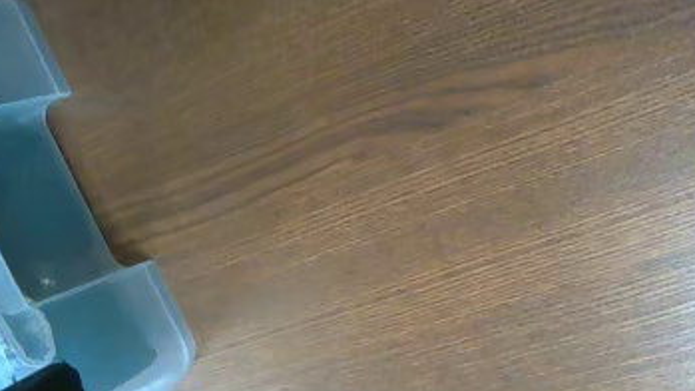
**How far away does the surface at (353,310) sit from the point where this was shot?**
~35.4cm

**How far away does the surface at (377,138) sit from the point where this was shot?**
~33.1cm

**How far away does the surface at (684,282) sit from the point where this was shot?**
~30.4cm

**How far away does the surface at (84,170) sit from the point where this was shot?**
~38.1cm

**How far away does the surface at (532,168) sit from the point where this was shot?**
~31.2cm

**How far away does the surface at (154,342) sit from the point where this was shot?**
~37.0cm

